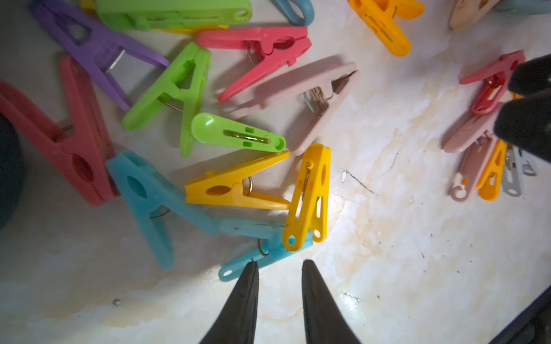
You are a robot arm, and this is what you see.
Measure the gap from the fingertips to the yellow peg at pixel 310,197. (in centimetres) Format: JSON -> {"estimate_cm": 4.0}
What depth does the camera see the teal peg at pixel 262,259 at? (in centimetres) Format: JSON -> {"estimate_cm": 11.3}
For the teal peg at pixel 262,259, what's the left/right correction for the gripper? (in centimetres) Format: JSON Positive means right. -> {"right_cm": -0.8}
